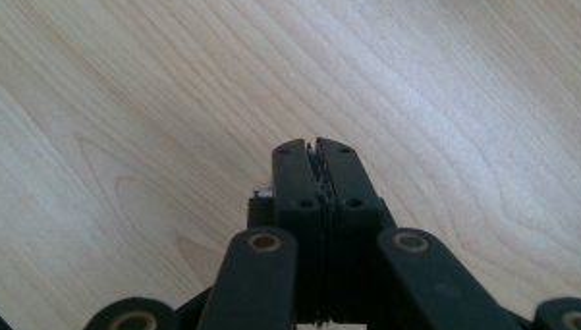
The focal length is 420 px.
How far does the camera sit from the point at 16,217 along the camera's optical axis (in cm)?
21.3

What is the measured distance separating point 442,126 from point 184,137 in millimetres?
124

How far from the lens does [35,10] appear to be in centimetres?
20.3

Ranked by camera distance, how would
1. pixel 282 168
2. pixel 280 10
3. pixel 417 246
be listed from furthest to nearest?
pixel 280 10 → pixel 282 168 → pixel 417 246

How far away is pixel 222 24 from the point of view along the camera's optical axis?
200 millimetres

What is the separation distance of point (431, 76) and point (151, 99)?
135 millimetres

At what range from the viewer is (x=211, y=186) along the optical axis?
207mm

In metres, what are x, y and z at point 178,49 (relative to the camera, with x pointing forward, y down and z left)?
(0.202, -0.057, 0.055)

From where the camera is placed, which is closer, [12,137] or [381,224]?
[381,224]

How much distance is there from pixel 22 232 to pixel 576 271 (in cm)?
27.5

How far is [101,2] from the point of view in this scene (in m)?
0.20

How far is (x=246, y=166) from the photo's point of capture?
0.20m

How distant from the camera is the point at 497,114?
0.20 m

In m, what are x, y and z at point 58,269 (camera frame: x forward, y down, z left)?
(0.215, 0.054, 0.120)

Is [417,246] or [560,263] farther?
[560,263]

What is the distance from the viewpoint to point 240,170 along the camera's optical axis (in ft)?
0.68

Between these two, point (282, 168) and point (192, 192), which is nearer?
point (282, 168)

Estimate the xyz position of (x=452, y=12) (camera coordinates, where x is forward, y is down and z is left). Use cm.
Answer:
(19.5, -7.1, -7.5)

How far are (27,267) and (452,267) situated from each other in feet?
0.73

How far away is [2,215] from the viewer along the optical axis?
0.21m

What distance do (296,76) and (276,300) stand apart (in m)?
0.15

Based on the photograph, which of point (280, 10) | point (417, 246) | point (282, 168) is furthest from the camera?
point (280, 10)
